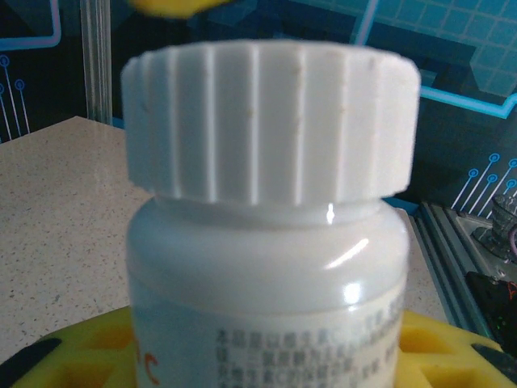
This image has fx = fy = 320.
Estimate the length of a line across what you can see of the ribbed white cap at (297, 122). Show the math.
Actual size ≈ 5.2 cm
Endpoints: (125, 122), (415, 122)
Size in pixels = 415 - 125 = 290 px
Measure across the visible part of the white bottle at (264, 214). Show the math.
Actual size ≈ 4.9 cm
Endpoints: (136, 214), (395, 214)
Size in pixels = 395 - 136 = 259 px
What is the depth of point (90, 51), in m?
0.62
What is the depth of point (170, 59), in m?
0.05
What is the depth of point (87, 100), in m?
0.67
